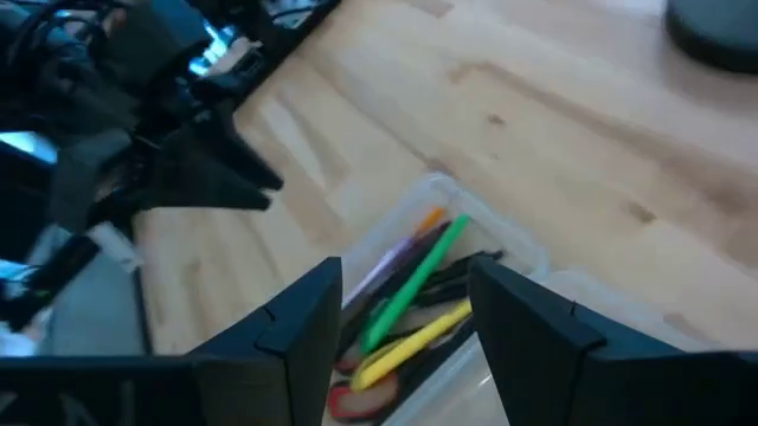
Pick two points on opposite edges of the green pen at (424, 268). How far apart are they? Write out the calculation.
True size ≈ 13.6 cm
Edges: (362, 350), (466, 215)
Size in the image = √((466 − 362)² + (350 − 215)²) = 170 px
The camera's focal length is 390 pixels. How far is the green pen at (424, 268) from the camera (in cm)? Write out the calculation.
Distance from the camera = focal length × true size ÷ size in the image = 390 × 13.6 ÷ 170 = 31.2 cm
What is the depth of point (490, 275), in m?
0.091
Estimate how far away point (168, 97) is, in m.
0.256
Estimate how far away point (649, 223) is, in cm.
25.9
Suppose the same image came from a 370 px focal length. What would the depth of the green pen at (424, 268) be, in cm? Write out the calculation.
Distance from the camera = focal length × true size ÷ size in the image = 370 × 13.6 ÷ 170 = 29.6 cm
